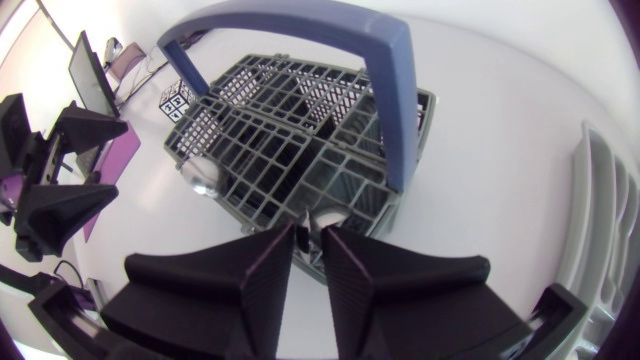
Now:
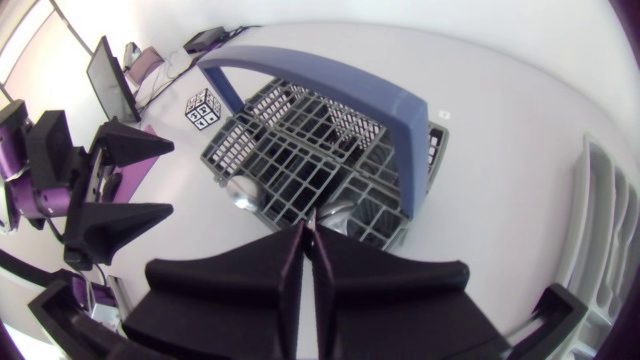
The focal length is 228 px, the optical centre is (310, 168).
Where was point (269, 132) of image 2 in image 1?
[233, 111]
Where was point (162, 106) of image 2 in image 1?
[143, 102]
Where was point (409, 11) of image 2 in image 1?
out of view
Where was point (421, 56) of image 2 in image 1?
hidden
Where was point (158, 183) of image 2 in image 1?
[133, 179]
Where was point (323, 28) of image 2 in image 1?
hidden
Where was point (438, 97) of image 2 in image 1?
[425, 79]
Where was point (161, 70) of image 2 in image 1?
[142, 65]
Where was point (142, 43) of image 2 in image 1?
[125, 39]
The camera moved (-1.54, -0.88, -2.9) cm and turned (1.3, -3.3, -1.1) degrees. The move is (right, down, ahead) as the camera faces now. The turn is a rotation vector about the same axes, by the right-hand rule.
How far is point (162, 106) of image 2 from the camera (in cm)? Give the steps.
Match in image 1: (143, 102)
Lens distortion: too large to triangulate
Depth by eye ≈ 67.0 cm
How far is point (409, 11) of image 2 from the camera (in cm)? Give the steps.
Match in image 1: out of view, so can't triangulate
Depth by eye ≈ 42.1 cm
